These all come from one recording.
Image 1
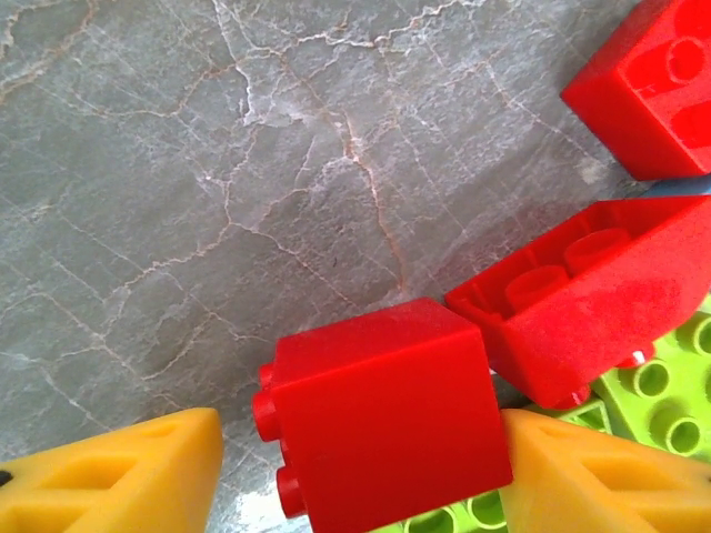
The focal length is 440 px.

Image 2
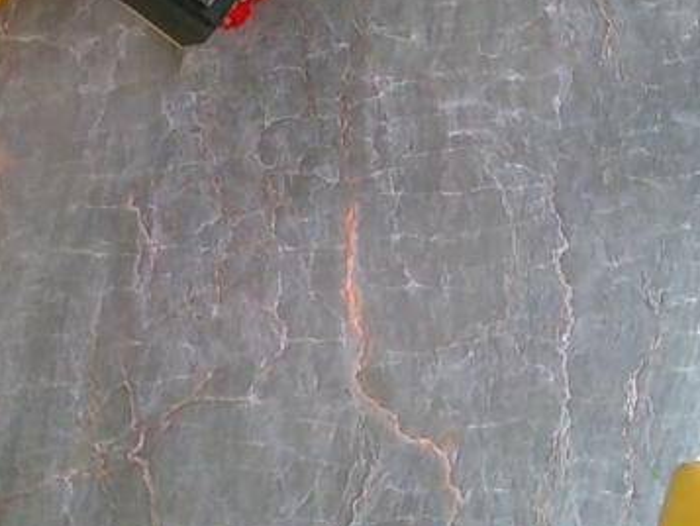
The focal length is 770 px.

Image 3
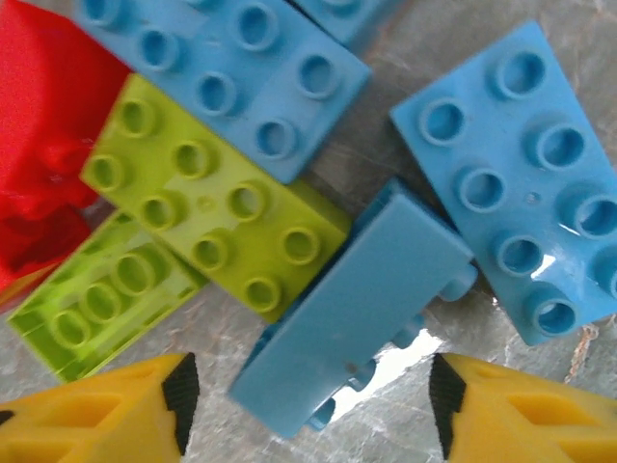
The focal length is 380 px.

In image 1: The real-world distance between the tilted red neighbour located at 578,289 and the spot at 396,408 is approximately 4.0 centimetres.
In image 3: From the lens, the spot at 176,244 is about 9.5 centimetres away.
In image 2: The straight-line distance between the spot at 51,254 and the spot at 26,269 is 1.3 centimetres.
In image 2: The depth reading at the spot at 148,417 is 31.5 centimetres.
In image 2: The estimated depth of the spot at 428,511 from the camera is 30.3 centimetres.
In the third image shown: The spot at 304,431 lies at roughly 12.8 centimetres from the camera.
